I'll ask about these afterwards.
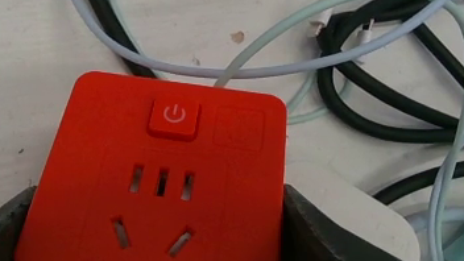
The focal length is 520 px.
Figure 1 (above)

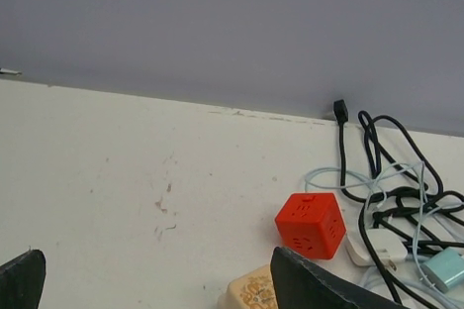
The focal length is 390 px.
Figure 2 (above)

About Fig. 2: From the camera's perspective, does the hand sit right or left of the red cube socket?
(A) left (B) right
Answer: (A) left
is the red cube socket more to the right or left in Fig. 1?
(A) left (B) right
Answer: (A) left
